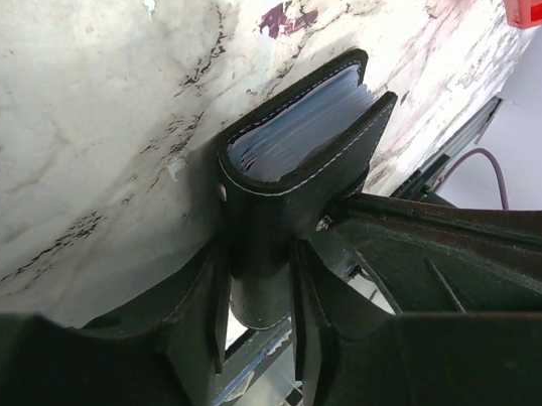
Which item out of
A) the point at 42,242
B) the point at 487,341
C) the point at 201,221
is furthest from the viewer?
the point at 201,221

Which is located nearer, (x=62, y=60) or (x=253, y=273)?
(x=62, y=60)

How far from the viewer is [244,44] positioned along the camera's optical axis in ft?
0.322

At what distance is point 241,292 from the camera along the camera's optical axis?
0.157 meters

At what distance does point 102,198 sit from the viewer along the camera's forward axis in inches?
3.64

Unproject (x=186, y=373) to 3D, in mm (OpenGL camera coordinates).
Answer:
(-16, -32, -74)

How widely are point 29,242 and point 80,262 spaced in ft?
0.057

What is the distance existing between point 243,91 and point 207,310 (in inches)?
2.33

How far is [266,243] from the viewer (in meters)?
0.127

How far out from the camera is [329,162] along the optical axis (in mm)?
118

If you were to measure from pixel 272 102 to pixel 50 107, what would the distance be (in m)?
0.066

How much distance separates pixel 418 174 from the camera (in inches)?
17.93

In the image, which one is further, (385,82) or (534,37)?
(534,37)

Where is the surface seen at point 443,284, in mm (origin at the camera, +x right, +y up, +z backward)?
(64, -30, -145)

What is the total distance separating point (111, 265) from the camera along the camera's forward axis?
0.110 meters

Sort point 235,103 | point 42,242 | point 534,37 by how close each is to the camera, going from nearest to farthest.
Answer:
point 42,242, point 235,103, point 534,37

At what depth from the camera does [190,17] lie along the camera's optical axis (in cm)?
8.1

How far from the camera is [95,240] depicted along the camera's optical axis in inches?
3.89

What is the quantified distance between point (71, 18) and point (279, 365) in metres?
0.445

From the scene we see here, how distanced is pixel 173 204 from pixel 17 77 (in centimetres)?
5.8

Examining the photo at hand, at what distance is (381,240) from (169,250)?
0.245ft

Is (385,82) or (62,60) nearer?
(62,60)

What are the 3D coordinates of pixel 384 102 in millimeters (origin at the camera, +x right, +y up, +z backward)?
(39, 35, -134)
